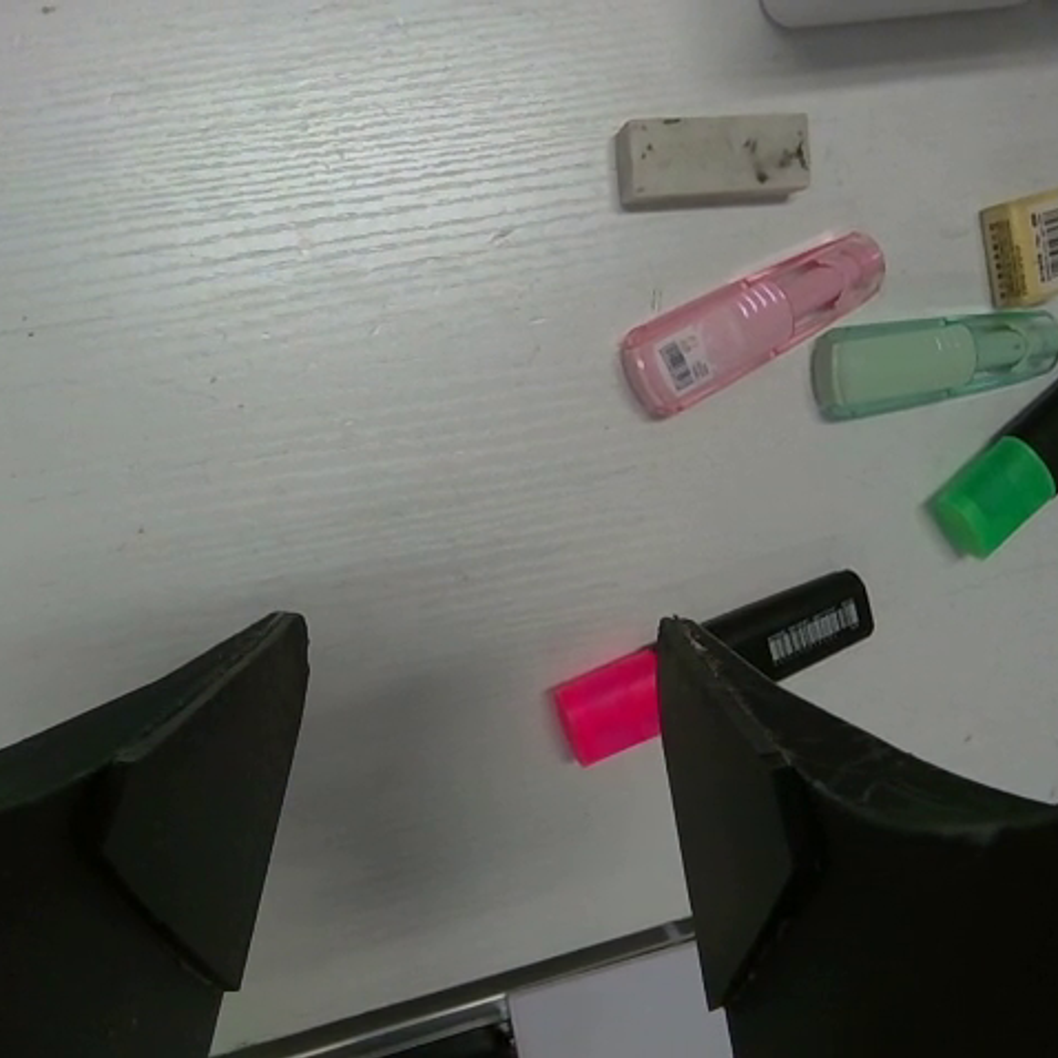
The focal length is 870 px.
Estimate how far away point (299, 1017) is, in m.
0.269
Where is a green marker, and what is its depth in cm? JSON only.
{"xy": [935, 361], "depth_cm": 26.5}
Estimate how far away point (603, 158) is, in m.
0.245
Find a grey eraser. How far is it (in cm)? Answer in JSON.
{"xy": [711, 160], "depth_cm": 24.0}
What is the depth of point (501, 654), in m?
0.263
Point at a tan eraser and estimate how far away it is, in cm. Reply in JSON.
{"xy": [1028, 242], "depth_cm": 26.5}
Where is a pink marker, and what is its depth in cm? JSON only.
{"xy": [751, 328], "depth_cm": 24.9}
